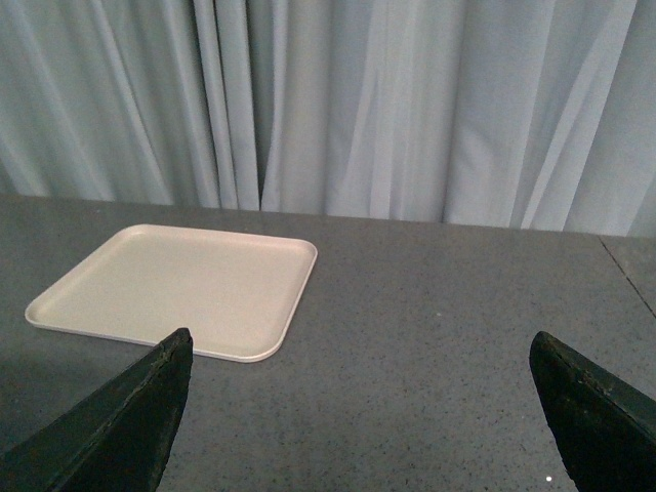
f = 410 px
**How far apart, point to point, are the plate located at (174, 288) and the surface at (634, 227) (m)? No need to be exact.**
0.66 m

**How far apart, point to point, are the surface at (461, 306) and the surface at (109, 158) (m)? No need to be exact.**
0.64 m

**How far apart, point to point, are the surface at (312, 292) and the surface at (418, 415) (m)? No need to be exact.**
0.20 m

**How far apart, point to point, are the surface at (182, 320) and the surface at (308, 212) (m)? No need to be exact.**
0.31 m

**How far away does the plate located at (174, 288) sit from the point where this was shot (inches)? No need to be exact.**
21 in

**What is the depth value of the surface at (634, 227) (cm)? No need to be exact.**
60 cm

